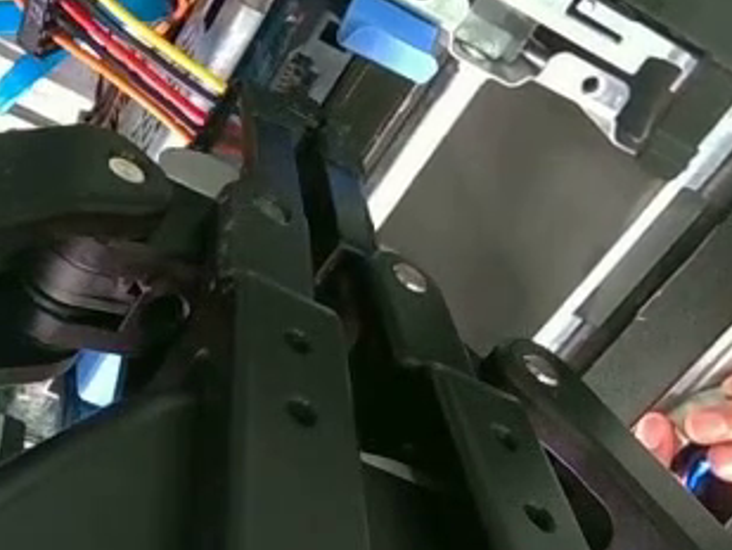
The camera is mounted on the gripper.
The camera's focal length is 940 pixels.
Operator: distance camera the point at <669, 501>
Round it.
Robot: 4 in
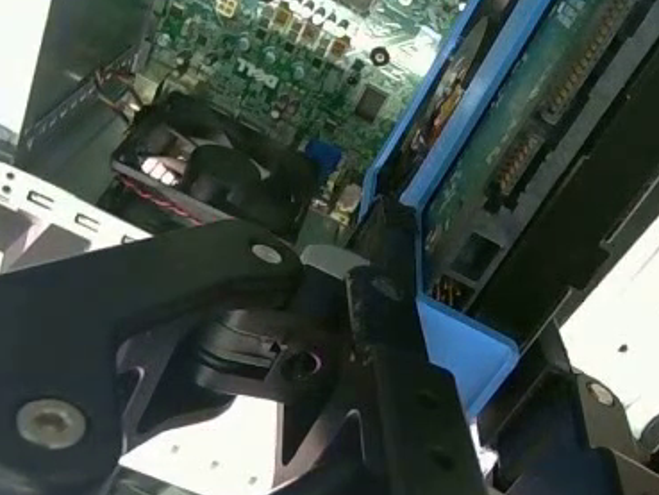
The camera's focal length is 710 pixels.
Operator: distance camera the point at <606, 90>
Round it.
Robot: 4 in
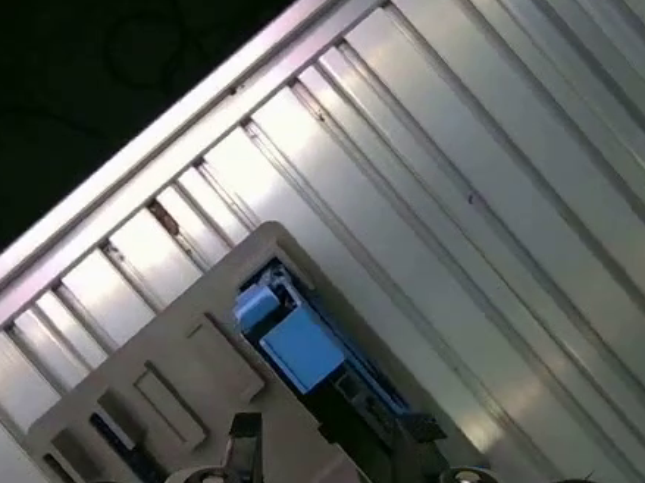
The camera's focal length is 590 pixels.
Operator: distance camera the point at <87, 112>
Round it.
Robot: 46 in
